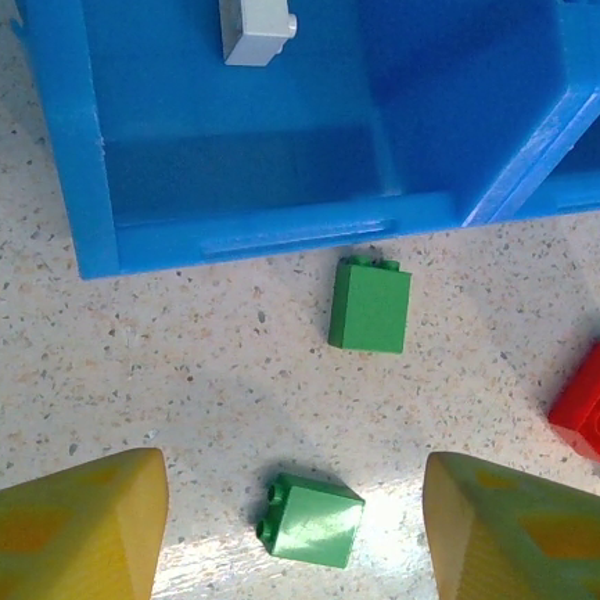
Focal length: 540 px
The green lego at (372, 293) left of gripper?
no
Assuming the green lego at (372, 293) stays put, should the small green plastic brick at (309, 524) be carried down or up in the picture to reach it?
up
